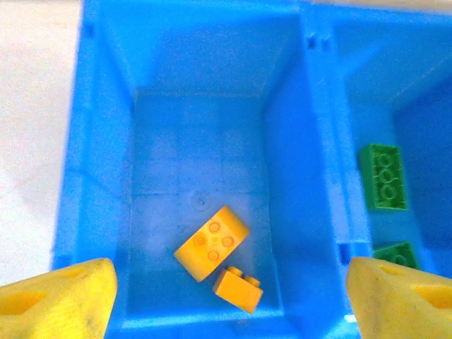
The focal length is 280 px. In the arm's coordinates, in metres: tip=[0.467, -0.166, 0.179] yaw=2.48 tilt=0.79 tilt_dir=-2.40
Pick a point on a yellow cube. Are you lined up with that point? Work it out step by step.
Yellow cube: at (207, 247)
Where the gripper would land, going straight down: (202, 267)
Error right in the picture ≈ 0.003 m
Error up in the picture ≈ 0.015 m
Picture right, in the arm's axes = (cos(yaw), sin(yaw)) = (cos(2.48), sin(2.48)) = (-0.789, 0.614)
Picture up, in the arm's axes = (-sin(yaw), cos(yaw)) = (-0.614, -0.789)
Move = error right * picture right + error up * picture up = 0.003 * (-0.789, 0.614) + 0.015 * (-0.614, -0.789) = (-0.012, -0.010) m
Target = tip + move = (0.467, -0.166) + (-0.012, -0.010) = (0.455, -0.176) m
Length of the move = sqrt((-0.012)^2 + (-0.010)^2) = 0.016 m
Lined up (within 0.02 m)? 0.016 < 0.02, so yes
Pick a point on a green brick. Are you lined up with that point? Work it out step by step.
Green brick: at (380, 160)
Where the gripper would land, going straight down: (202, 267)
Error right in the picture ≈ 0.171 m
Error up in the picture ≈ 0.096 m
Picture right, in the arm's axes = (cos(yaw), sin(yaw)) = (cos(2.48), sin(2.48)) = (-0.789, 0.614)
Picture up, in the arm's axes = (-sin(yaw), cos(yaw)) = (-0.614, -0.789)
Move = error right * picture right + error up * picture up = 0.171 * (-0.789, 0.614) + 0.096 * (-0.614, -0.789) = (-0.194, 0.029) m
Target = tip + move = (0.467, -0.166) + (-0.194, 0.029) = (0.273, -0.137) m
Length of the move = sqrt((-0.194)^2 + 0.029^2) = 0.196 m
Lined up (within 0.02 m)? 0.196 >= 0.02, so no
